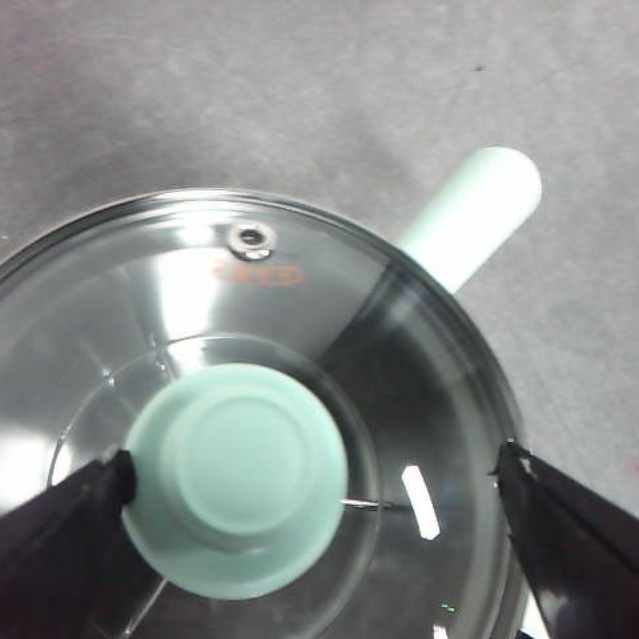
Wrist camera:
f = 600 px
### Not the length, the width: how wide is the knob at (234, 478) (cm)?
4.3 cm

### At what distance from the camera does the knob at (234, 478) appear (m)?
0.113 m

